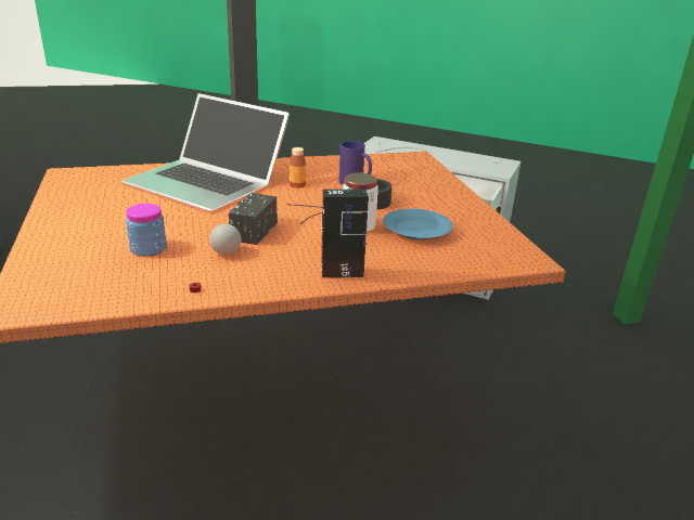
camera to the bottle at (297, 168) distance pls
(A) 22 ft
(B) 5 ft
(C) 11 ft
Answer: B
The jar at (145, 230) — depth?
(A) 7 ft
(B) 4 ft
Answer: B
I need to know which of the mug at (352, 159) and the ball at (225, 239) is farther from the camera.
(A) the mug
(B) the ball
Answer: A
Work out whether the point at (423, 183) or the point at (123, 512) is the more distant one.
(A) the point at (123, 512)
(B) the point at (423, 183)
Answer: B
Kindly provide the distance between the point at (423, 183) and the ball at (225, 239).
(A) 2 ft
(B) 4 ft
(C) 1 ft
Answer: A
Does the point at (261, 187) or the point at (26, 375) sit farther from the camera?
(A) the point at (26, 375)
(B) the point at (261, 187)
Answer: A
